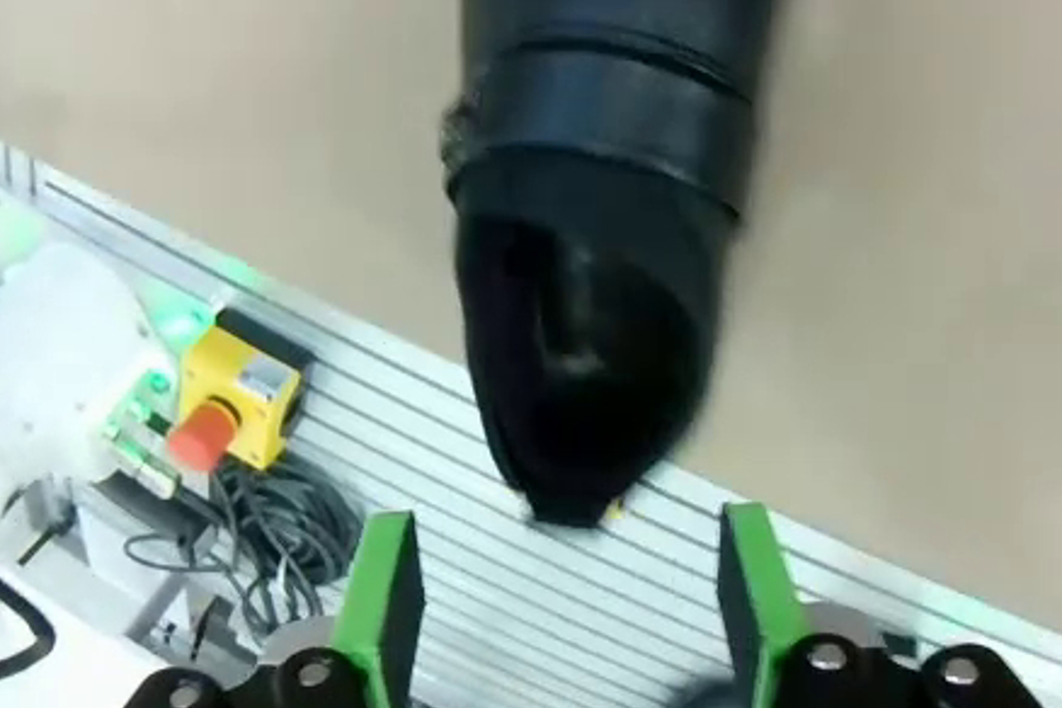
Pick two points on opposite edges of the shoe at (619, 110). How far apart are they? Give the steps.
True size ≈ 6.9 cm
Opposite edges: (457, 97), (754, 122)
Apparent size = √((754 − 457)² + (122 − 97)²) = 298 px
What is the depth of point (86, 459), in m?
0.599
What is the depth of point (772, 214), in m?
0.279
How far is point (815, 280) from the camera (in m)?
0.287
